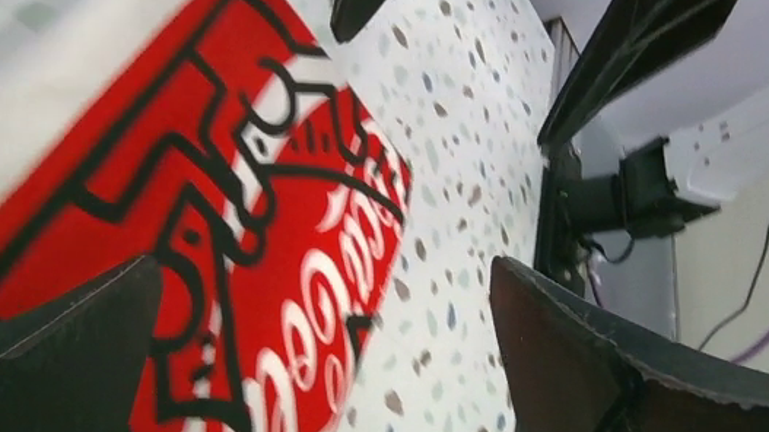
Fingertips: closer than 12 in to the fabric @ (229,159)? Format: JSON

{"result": true}

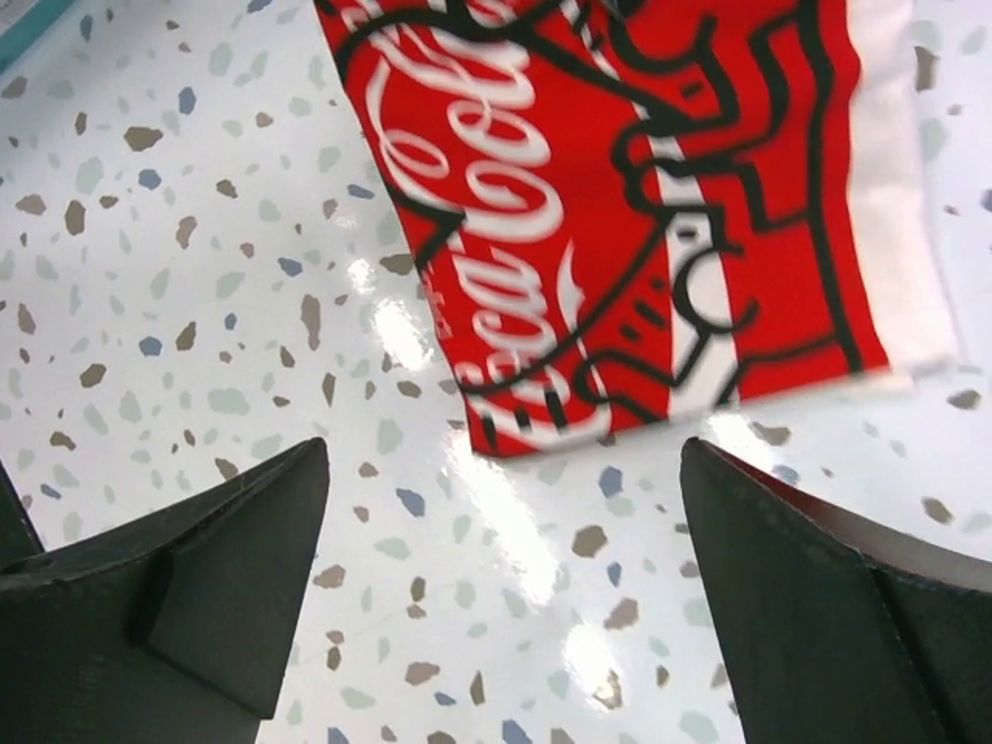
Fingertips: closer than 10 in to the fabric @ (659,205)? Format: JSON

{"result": true}

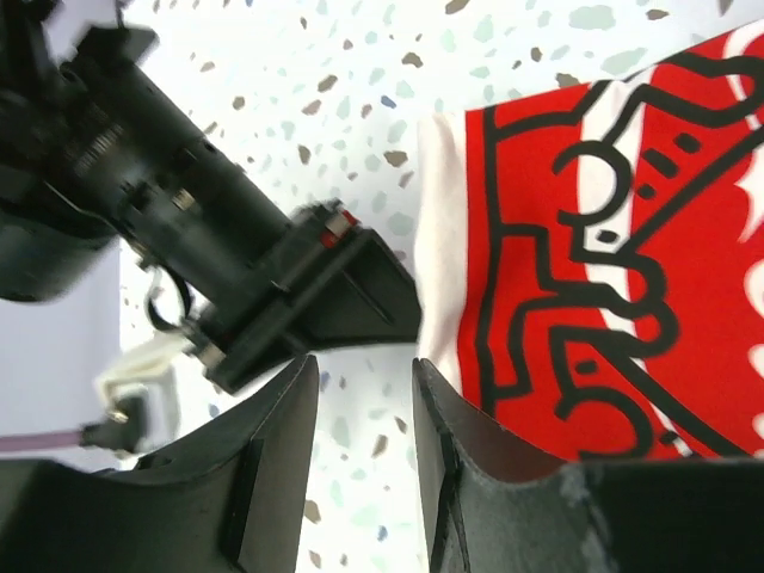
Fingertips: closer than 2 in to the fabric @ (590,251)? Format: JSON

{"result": false}

